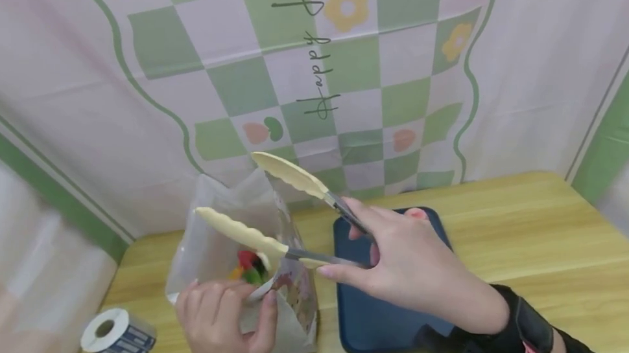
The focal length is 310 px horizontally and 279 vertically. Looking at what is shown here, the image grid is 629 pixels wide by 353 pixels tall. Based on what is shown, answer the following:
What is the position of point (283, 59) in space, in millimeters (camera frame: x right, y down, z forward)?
(-45, -190, 471)

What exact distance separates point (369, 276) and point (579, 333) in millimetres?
403

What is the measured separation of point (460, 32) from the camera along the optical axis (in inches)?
18.43

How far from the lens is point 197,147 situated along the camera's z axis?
0.570 m

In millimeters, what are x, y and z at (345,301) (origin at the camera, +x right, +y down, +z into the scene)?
(54, 242, 521)

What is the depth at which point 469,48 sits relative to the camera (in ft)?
1.635

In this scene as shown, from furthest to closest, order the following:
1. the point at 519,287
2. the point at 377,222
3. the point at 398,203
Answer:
the point at 398,203
the point at 519,287
the point at 377,222

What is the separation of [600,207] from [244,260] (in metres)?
0.677

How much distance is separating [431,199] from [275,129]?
15.19 inches

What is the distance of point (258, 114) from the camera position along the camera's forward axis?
0.530m

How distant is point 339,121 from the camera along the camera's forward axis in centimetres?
55.1

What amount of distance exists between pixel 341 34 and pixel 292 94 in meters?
0.123

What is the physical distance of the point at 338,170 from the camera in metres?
0.649

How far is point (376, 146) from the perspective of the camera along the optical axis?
0.598 meters

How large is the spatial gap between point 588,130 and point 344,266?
0.598 meters

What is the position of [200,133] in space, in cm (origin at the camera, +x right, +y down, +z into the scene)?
(-19.4, -8.0, 54.8)

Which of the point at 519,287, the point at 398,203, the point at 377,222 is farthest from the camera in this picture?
the point at 398,203

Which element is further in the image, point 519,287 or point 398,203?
point 398,203

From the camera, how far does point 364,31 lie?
440 mm

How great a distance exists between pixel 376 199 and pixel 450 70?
0.330 meters

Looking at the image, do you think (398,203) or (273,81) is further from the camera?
(398,203)

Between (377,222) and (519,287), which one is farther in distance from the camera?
(519,287)

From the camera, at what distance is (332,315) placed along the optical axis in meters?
0.501
